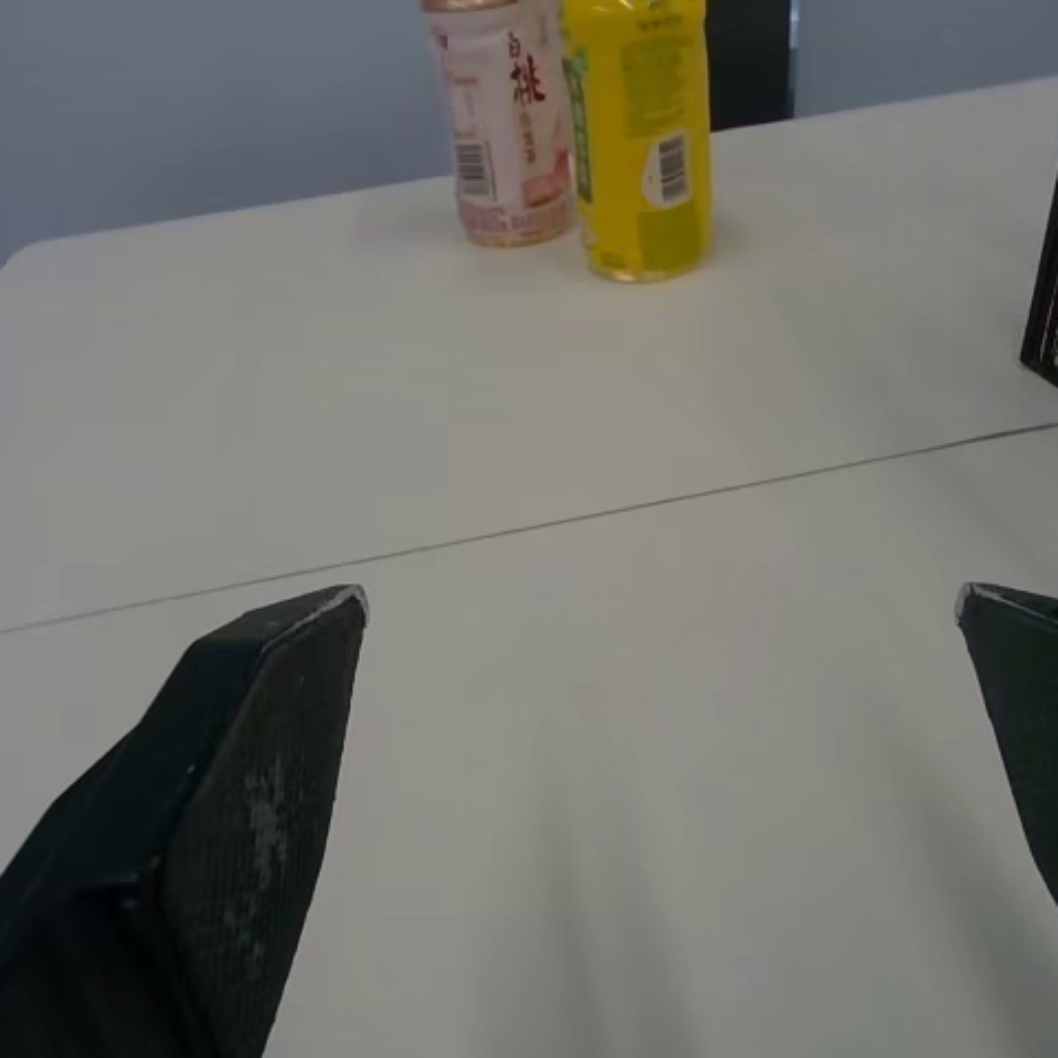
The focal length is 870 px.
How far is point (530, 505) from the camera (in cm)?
27.5
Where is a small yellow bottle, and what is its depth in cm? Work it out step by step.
Location: (635, 54)
Endpoints: (576, 142), (708, 138)
Size in the image = √((708 − 576)² + (142 − 138)²) = 132 px
Actual size ≈ 5.6 cm
Depth = focal length × actual size / size in the image = 870 × 5.6 / 132 = 36.9 cm
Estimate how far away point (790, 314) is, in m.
0.360
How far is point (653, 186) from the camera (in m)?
0.369
